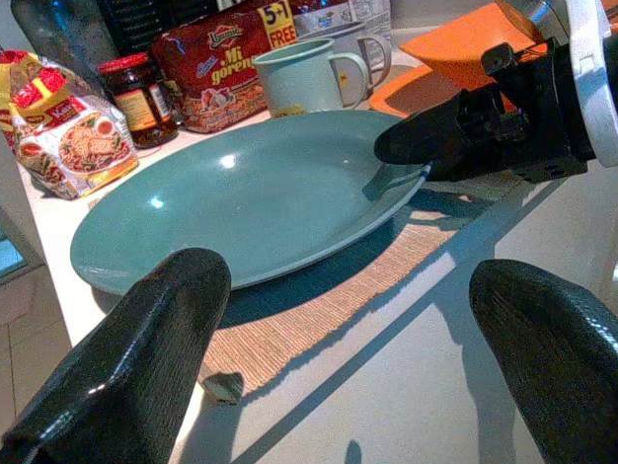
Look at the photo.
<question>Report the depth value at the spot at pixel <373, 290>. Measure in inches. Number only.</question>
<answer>7.8</answer>
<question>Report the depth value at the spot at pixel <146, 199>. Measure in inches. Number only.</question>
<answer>11.7</answer>
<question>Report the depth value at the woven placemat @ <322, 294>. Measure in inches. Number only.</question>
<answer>7.9</answer>
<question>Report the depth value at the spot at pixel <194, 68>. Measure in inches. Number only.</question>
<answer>18.1</answer>
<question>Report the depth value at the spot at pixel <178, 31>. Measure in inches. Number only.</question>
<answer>17.7</answer>
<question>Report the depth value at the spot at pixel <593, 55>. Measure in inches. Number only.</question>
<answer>6.0</answer>
